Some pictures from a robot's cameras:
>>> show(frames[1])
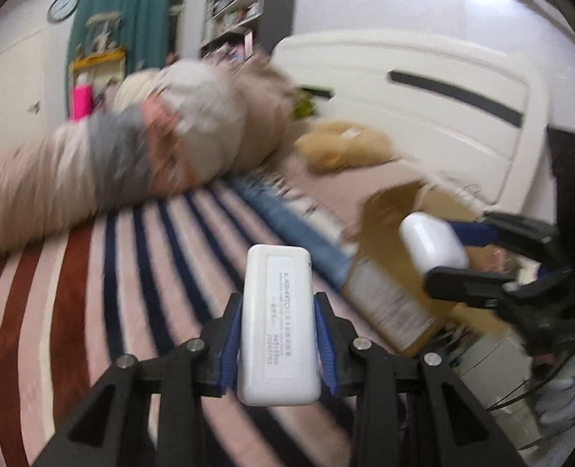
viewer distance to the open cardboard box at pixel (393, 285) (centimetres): 26.2
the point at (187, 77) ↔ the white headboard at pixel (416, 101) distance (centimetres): 73.5
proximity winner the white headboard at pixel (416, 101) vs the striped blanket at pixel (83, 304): striped blanket
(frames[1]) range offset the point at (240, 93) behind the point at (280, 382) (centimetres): 45.0
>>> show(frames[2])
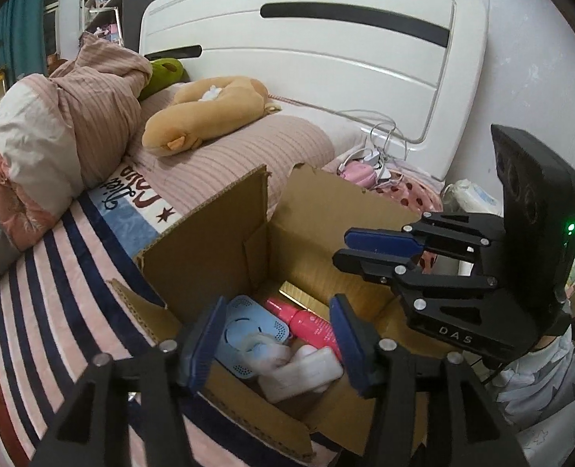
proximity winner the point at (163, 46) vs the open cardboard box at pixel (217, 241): open cardboard box at pixel (217, 241)
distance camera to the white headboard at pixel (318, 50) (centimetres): 49.3
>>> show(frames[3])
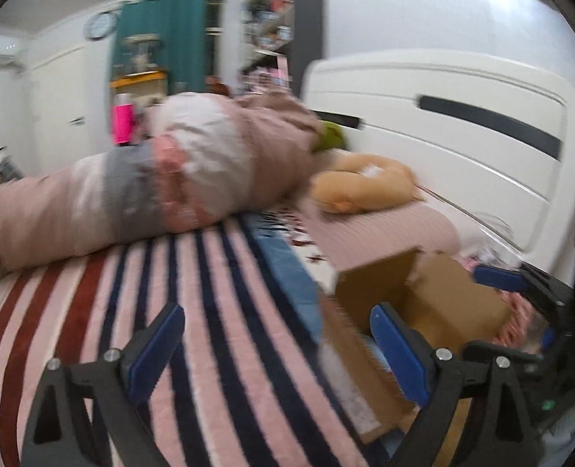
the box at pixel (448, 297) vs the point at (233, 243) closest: box at pixel (448, 297)
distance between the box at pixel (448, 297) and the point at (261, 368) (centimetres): 27.2
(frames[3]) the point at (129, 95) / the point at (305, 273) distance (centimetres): 267.9
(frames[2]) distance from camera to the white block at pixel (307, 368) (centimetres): 21.4
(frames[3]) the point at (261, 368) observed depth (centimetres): 30.5
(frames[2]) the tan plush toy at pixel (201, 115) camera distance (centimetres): 40.2
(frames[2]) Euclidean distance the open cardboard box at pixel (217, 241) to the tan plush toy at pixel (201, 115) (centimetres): 33.1
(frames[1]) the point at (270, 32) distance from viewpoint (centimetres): 114.3
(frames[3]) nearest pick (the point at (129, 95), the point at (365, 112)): point at (365, 112)
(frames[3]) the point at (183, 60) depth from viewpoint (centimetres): 200.6
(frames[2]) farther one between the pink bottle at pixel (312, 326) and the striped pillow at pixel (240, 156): striped pillow
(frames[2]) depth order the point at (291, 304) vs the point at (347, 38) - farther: point at (347, 38)
